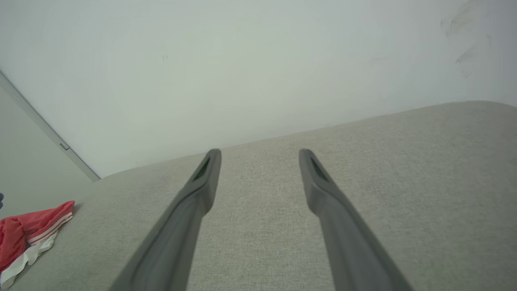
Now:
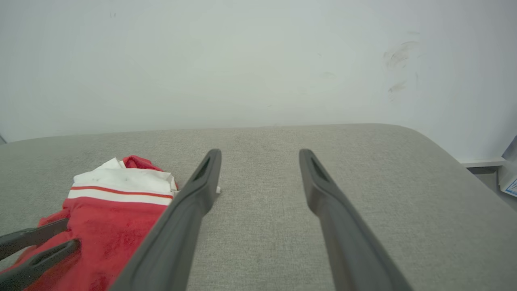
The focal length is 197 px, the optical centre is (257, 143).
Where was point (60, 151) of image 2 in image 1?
[143, 179]
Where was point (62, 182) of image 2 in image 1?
[149, 206]
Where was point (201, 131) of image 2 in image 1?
[255, 144]
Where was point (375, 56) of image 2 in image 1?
[429, 28]
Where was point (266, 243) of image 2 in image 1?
hidden
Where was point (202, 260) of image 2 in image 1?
[280, 270]
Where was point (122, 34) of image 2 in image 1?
[175, 71]
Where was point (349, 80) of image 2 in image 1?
[403, 61]
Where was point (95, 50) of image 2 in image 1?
[156, 89]
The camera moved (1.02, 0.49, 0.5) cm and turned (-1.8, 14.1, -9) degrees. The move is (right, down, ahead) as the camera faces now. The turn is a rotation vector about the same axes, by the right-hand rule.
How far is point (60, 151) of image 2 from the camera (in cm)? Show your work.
Match in image 1: (143, 179)
Lens distortion: too large to triangulate
Depth ≈ 40.8 cm
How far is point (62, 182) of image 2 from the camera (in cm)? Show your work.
Match in image 1: (149, 206)
Lens distortion: too large to triangulate
Depth ≈ 31.6 cm
